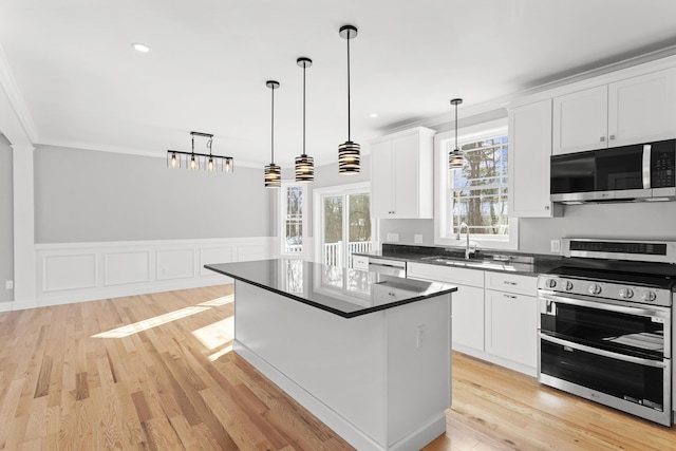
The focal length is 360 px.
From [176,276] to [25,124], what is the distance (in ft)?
11.0

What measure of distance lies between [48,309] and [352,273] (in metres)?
5.15

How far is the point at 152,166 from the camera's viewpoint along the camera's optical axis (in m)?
6.50

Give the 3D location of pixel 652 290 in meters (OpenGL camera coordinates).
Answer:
(2.06, -0.43, -2.34)

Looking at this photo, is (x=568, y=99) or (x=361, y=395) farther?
(x=568, y=99)

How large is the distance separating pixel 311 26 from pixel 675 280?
304 centimetres

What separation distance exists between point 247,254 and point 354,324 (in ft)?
19.3

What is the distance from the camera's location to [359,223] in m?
6.52

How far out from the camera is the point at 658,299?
91.4 inches

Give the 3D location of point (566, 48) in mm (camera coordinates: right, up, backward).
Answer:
(1769, 1372, -2760)

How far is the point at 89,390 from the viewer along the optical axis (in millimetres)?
2855

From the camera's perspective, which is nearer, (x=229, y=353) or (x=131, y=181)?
(x=229, y=353)

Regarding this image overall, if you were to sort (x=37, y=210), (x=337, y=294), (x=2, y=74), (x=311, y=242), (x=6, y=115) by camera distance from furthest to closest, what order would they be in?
(x=311, y=242) > (x=37, y=210) > (x=6, y=115) > (x=2, y=74) > (x=337, y=294)

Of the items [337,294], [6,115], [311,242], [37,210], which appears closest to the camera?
[337,294]

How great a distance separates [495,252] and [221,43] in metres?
3.29

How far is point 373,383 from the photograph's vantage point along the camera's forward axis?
6.71 feet

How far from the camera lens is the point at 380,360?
1.99 m

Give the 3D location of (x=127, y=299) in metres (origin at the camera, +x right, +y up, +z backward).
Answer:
(-3.55, -1.24, -6.01)

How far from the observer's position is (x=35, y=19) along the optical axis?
235cm

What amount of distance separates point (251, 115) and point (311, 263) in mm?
2145

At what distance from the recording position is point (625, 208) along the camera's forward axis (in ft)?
9.79

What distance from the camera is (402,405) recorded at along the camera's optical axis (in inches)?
80.4
